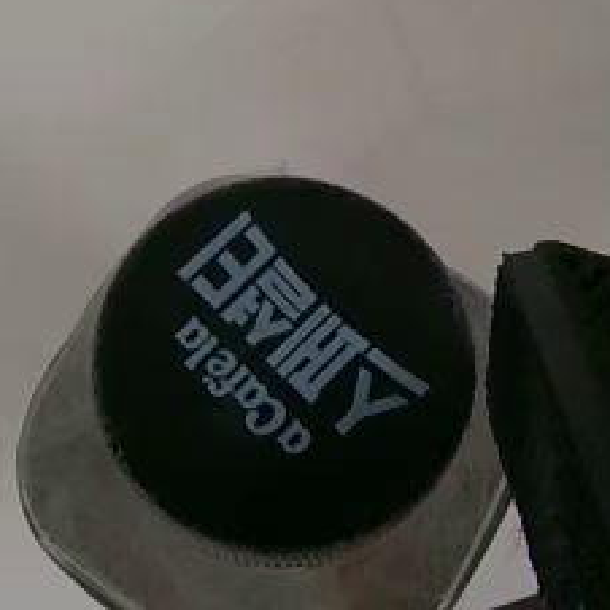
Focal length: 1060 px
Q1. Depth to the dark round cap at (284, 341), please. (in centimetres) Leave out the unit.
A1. 10.8

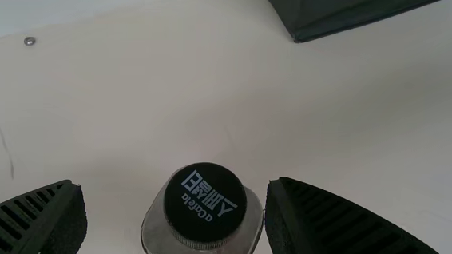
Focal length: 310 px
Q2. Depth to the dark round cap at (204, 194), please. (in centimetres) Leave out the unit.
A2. 14.5

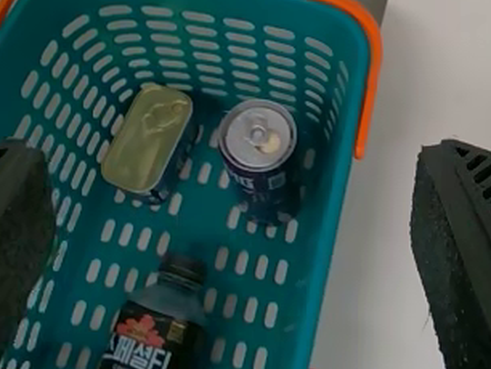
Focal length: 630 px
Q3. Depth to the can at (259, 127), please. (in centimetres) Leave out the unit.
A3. 44.5

